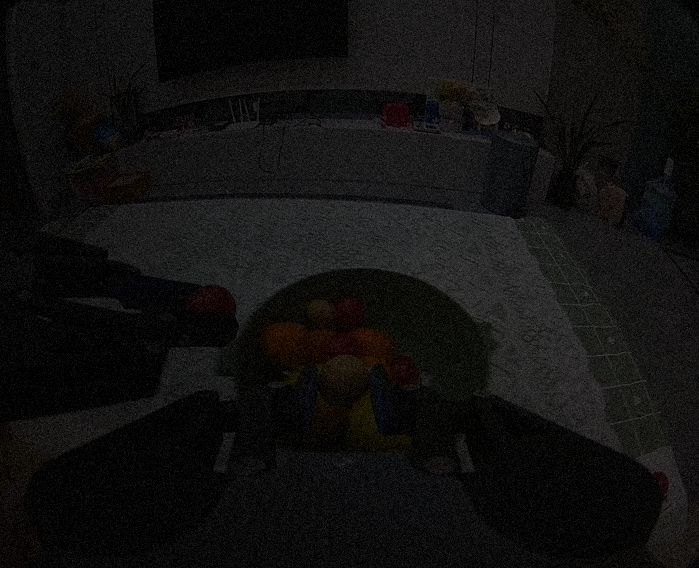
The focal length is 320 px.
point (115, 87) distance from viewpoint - 5 ft.
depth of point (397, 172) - 5 ft.
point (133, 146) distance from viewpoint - 6 ft.
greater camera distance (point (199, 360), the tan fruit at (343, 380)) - Point (199, 360).
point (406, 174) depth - 5 ft.
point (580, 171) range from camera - 5 ft.
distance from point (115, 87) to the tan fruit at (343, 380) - 9 ft.
